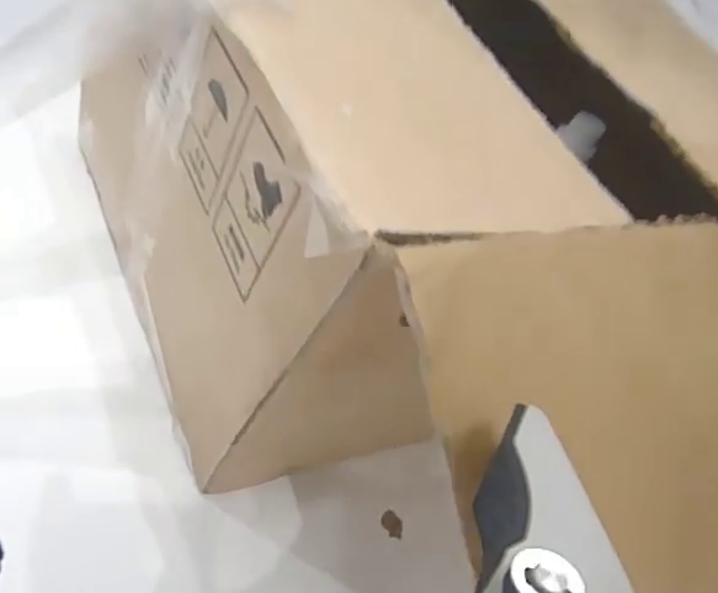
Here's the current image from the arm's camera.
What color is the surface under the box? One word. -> White
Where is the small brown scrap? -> The small brown scrap is on the white surface next to the cardboard box.
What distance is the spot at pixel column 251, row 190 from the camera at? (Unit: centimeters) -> 18.0 cm
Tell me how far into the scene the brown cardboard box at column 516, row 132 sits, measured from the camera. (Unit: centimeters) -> 21.9 cm
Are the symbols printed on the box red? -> No, they're black.
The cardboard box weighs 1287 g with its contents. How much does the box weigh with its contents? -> 1287 g
